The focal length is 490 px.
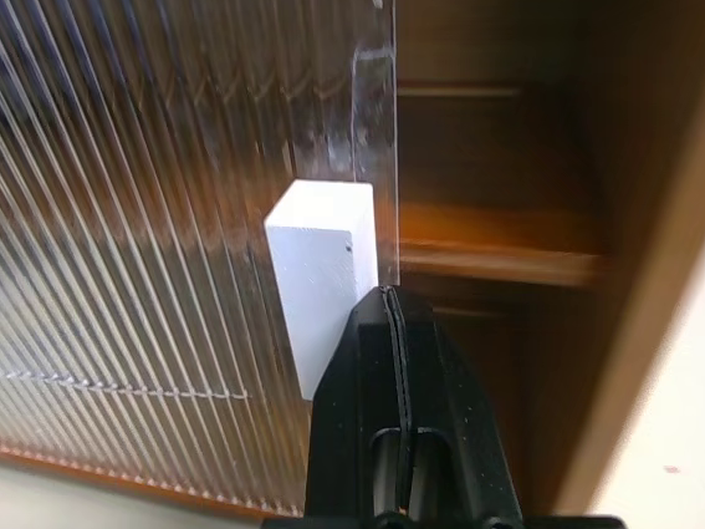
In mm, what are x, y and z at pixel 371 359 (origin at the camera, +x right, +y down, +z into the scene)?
(3, 15, 80)

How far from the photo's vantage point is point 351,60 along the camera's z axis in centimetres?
10.2

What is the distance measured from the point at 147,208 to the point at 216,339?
53 millimetres

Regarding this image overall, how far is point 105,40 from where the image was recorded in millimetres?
122

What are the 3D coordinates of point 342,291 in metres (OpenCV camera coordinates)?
(-0.002, 0.006, 0.099)

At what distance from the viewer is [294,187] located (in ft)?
0.36

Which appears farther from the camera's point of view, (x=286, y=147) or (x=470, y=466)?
(x=286, y=147)

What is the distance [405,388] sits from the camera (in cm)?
7.4

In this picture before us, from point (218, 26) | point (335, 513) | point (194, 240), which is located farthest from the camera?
point (194, 240)

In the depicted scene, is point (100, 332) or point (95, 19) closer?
point (95, 19)

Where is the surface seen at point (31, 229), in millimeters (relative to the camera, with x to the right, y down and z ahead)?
(-111, -12, 167)

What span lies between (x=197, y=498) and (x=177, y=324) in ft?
0.45

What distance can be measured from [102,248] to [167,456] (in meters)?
0.12

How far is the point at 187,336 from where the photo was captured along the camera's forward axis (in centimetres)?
18.0

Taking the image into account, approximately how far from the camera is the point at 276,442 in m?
0.21

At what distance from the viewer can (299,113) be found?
110 millimetres

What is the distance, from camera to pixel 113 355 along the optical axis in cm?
19.7

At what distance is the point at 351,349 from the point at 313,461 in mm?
21

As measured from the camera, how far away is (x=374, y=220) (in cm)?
11.1

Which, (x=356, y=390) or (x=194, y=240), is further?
(x=194, y=240)

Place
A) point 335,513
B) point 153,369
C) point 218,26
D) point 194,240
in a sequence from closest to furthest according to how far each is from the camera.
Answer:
point 335,513
point 218,26
point 194,240
point 153,369

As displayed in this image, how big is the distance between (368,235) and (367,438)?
0.05 metres
